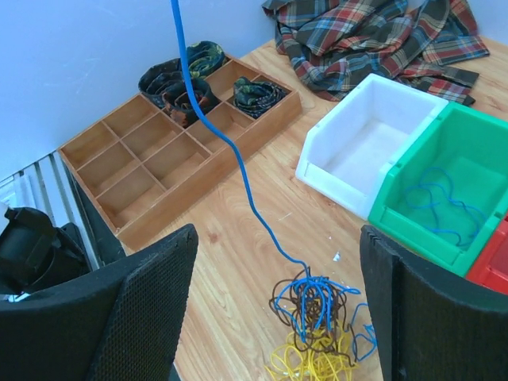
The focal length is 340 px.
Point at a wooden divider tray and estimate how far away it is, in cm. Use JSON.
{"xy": [148, 164], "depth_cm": 52.8}
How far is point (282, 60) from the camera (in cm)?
68.8
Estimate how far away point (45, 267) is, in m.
0.409
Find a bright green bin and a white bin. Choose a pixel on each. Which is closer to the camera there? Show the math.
Bright green bin: pixel (488, 152), depth ~ 43.0 cm
White bin: pixel (367, 131), depth ~ 53.0 cm
Depths: 43.0 < 53.0
Answer: bright green bin
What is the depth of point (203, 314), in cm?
41.5
